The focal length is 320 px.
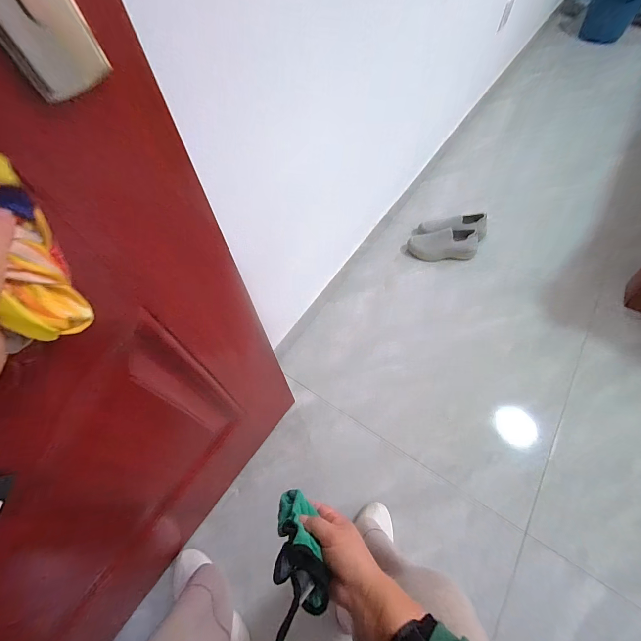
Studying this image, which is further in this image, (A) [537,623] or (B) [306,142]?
(B) [306,142]

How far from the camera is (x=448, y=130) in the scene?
1326mm

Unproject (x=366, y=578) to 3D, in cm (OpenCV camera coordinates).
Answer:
(5.1, 28.3, 34.3)

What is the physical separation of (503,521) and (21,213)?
39.61 inches

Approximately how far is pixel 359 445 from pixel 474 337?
1.657 feet

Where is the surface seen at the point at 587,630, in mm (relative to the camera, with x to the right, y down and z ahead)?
(553, 643, 639)

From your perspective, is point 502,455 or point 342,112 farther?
point 342,112

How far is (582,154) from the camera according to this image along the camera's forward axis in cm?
142.5

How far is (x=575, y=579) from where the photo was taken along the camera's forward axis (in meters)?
0.667

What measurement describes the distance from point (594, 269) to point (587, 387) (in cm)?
45.9

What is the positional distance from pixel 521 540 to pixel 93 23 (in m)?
1.075

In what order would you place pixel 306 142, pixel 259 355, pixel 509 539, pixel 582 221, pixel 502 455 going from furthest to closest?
pixel 582 221, pixel 306 142, pixel 502 455, pixel 509 539, pixel 259 355

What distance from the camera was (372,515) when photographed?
734mm

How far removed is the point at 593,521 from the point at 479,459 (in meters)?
0.296

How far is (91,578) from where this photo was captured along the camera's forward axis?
0.645 m

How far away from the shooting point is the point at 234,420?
2.147ft

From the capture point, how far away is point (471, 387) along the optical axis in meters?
0.914

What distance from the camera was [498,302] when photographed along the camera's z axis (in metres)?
1.045

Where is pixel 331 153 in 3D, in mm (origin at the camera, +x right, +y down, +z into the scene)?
(35, -552, 1044)

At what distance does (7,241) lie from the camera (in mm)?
195

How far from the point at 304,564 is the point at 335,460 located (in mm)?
510

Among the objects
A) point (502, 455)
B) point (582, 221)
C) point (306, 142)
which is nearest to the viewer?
point (502, 455)

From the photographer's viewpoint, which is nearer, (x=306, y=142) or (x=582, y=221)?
(x=306, y=142)
